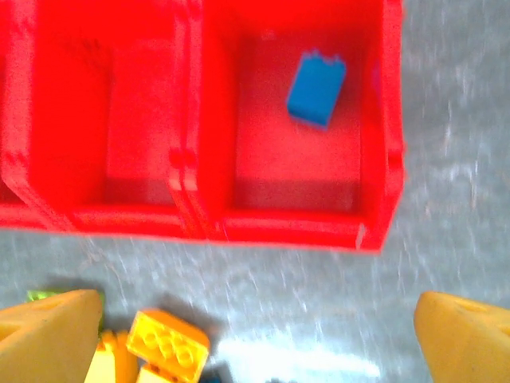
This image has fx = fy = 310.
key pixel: Not visible.
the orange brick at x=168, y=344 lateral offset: Left by 7.2 centimetres.
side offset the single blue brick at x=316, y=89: Right by 4.0 centimetres.
